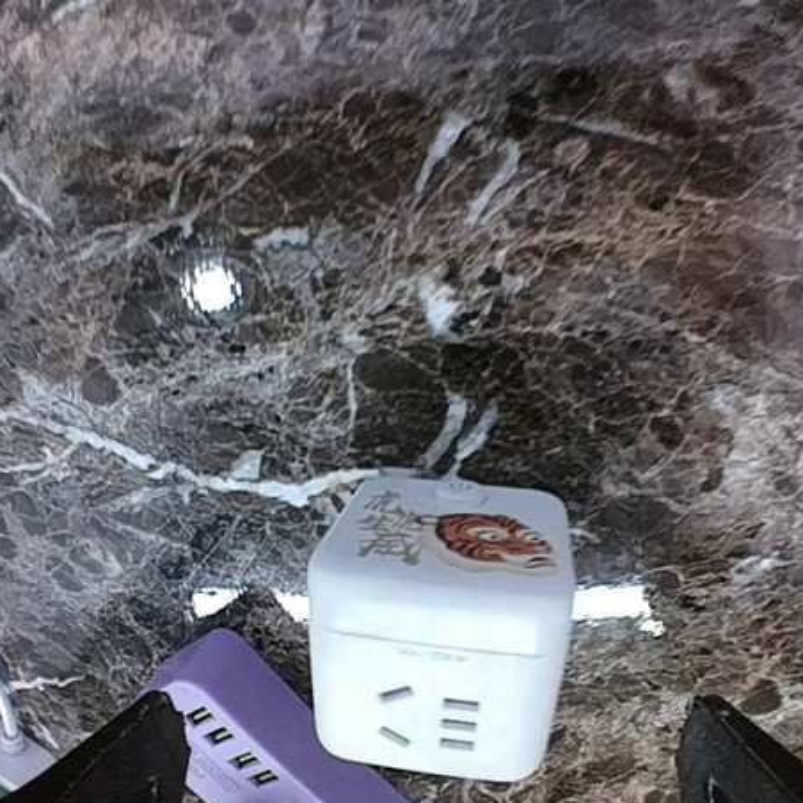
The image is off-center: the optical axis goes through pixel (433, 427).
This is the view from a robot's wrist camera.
so where's the white cube plug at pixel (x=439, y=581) relative to the camera? x, y, z please, in cm, axes x right, y down, z forward.
Answer:
(0.1, 3.0, 11.7)
pos of the purple power strip relative to cam, x right, y down, z forward, in cm
Answer:
(-5.8, 11.1, 17.8)
